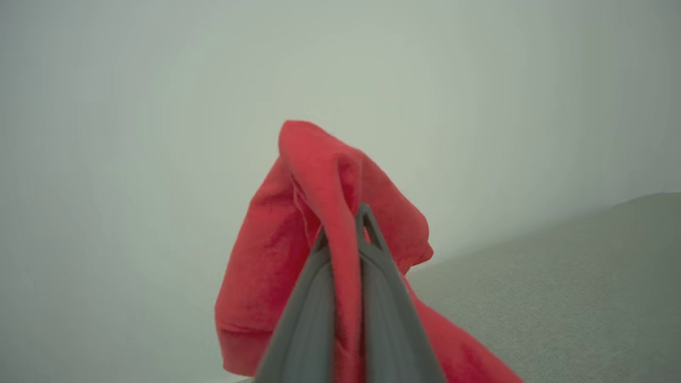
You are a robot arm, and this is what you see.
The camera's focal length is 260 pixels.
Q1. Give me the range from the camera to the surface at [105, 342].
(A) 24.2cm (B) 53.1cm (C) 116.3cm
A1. B

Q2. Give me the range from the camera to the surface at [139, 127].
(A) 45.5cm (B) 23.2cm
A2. A

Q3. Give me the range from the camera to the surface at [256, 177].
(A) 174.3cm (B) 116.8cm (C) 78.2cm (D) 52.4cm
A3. D

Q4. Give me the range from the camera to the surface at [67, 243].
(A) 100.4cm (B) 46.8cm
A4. B

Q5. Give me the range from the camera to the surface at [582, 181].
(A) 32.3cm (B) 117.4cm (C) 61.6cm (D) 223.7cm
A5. C

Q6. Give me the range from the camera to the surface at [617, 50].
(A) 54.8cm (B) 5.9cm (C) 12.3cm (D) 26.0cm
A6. A

